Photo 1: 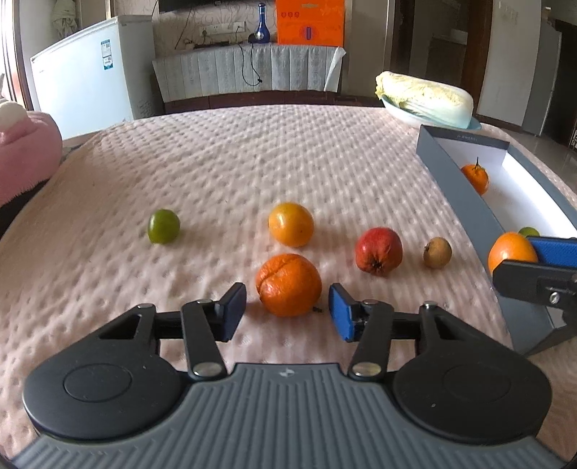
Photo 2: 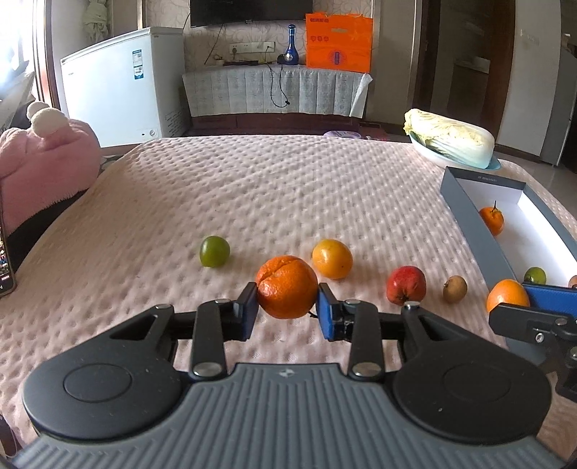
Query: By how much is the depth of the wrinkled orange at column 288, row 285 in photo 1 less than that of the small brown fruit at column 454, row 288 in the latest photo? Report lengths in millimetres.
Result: 52 mm
